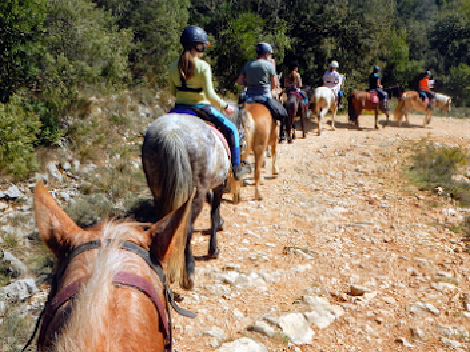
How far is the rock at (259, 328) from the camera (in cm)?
392.4
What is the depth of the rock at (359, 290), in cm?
464.5
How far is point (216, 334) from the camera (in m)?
3.87
